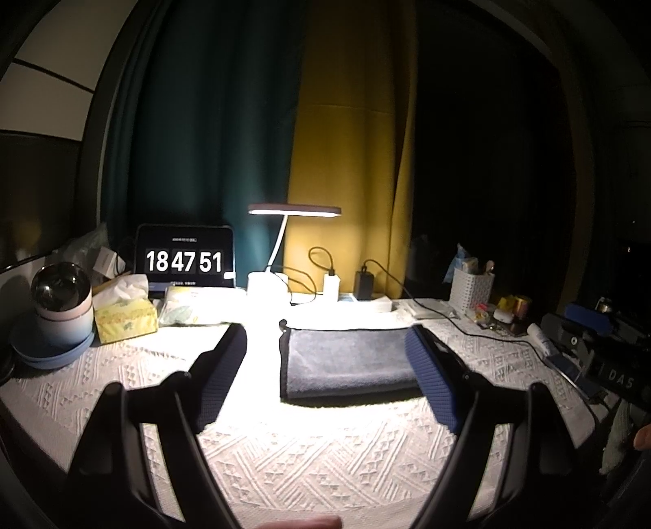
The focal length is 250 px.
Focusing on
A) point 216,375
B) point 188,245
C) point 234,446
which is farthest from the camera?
point 188,245

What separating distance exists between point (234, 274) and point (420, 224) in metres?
0.504

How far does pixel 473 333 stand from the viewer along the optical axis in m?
0.495

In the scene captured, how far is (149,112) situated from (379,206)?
672 mm

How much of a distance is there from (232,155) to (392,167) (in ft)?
1.276

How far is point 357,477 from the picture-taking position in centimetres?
17.9

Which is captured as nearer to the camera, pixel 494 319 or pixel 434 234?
pixel 494 319

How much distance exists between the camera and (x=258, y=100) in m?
0.491

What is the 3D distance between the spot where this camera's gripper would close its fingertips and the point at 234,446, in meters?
0.198

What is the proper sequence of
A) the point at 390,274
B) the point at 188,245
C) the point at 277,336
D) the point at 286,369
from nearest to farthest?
the point at 286,369
the point at 277,336
the point at 188,245
the point at 390,274

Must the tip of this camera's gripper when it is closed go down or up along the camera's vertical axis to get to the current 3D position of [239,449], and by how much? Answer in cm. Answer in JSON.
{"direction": "down", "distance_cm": 16.1}

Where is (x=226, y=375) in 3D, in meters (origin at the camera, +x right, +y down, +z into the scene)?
(-0.038, 0.043, 0.083)

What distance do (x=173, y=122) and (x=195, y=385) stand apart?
2.202 feet

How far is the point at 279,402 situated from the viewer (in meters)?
0.283

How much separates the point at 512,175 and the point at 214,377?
3.103ft

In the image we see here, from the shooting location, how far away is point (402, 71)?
48.0 centimetres

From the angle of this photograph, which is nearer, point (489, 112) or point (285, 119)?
point (285, 119)

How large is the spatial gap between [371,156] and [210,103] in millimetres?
432

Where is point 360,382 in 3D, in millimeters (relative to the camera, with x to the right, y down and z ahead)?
(48, 161, 309)

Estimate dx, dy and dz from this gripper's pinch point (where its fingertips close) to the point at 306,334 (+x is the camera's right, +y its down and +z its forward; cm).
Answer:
(-3.4, 9.9, 32.7)

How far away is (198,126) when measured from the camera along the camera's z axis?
50.1 cm

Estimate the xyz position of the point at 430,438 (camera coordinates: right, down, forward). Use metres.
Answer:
(0.128, 0.211, 0.226)

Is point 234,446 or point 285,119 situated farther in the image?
point 285,119

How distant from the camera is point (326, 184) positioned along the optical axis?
0.573 metres

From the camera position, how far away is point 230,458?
183 millimetres

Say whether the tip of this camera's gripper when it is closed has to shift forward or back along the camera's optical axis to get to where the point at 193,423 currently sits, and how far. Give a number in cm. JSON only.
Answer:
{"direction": "back", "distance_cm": 7.5}

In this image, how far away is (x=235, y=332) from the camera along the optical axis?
0.100 metres
